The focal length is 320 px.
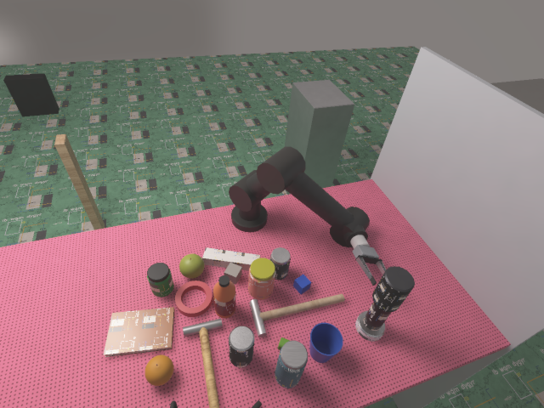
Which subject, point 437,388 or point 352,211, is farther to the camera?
point 437,388

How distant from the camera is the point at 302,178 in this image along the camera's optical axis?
1008 mm

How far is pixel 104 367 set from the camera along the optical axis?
856 mm

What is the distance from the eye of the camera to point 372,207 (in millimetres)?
1378

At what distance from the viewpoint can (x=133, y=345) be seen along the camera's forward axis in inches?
34.91

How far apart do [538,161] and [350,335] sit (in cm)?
68.9

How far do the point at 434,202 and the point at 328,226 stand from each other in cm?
39.6

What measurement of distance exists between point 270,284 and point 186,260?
0.281 metres

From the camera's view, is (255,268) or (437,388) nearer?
(255,268)

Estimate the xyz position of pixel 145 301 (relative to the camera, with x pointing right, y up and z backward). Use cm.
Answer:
(-39.0, -30.1, -99.7)

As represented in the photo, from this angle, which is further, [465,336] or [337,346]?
[465,336]

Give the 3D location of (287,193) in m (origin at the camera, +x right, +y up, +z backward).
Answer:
(0.133, 0.090, -2.734)

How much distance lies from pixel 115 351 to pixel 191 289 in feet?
0.865

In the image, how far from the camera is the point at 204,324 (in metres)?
0.933

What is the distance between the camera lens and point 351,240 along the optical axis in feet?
3.776

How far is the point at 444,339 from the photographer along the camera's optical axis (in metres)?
0.986

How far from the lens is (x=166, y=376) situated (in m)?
0.808
